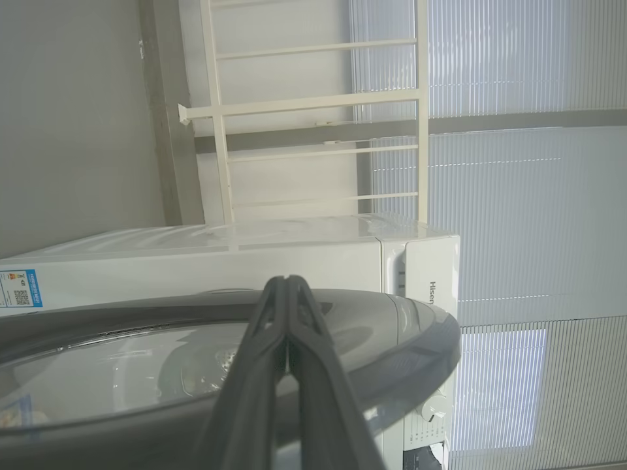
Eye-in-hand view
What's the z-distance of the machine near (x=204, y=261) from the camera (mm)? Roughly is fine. 456
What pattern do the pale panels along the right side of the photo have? They have fine, closely spaced parallel lines, giving them a ribbed look.
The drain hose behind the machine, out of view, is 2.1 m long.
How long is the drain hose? The drain hose is 2.1 m long.
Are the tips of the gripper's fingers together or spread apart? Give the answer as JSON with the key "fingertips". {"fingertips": "together"}
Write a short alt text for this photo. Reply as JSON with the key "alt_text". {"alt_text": "A sideways view of a white washing machine beside a pale metal rail frame, with dark gripper fingers in front"}
